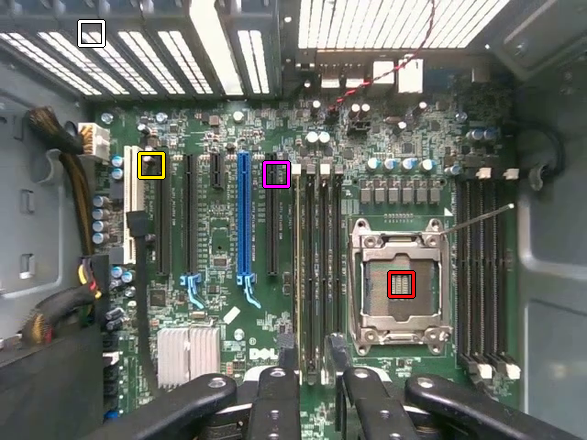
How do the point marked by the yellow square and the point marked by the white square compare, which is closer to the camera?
The nearer one is the point marked by the white square.
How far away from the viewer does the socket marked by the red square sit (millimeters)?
It's about 273 mm away.
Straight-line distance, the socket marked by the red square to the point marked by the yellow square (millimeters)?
About 210 mm, straight-line.
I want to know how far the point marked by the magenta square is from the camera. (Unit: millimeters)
Maybe 270 mm.
